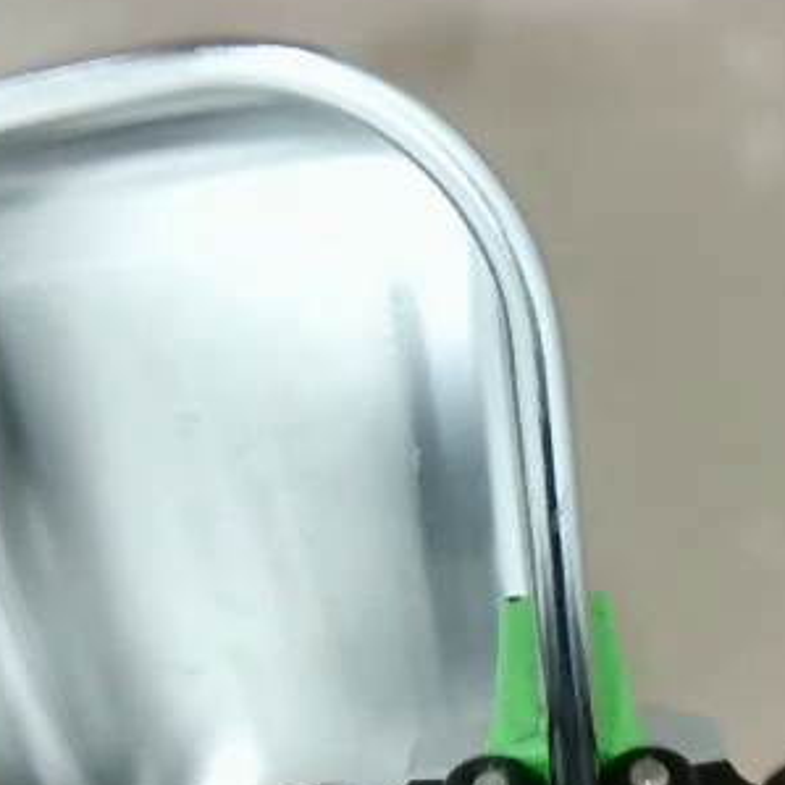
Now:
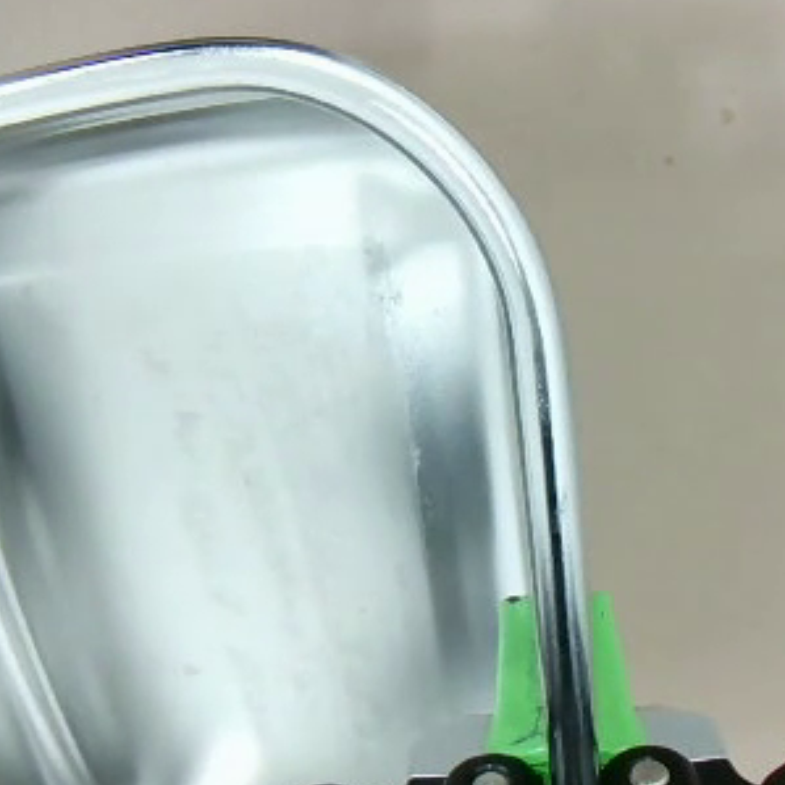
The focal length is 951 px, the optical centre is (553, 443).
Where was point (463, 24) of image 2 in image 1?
[568, 114]
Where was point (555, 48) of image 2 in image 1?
[674, 150]
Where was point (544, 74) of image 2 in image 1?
[660, 180]
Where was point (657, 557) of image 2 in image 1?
[743, 717]
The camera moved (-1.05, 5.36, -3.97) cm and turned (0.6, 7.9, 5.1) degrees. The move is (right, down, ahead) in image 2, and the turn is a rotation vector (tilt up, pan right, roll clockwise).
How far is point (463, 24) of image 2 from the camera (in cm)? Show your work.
In image 1: (568, 114)
Lens distortion: too large to triangulate
Estimated depth ≈ 31.5 cm
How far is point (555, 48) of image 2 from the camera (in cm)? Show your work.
In image 1: (674, 150)
Lens distortion: too large to triangulate
Estimated depth ≈ 31.6 cm
